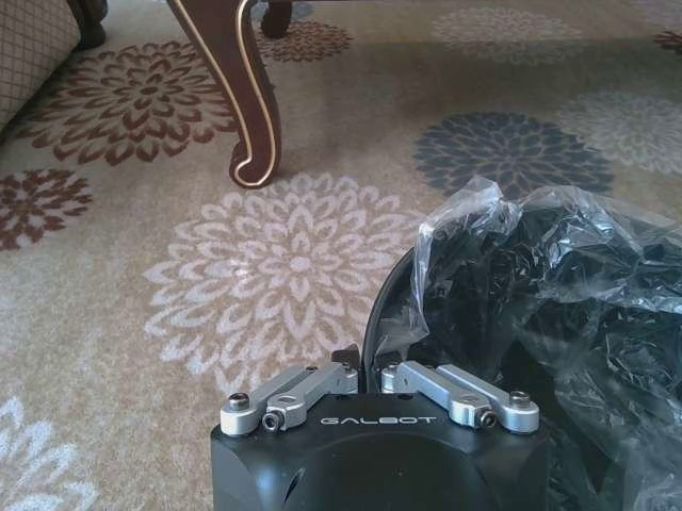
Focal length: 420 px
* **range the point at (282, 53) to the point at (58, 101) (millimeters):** 564
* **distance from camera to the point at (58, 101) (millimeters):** 963
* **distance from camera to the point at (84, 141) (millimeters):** 861
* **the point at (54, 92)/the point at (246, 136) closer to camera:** point at (246, 136)
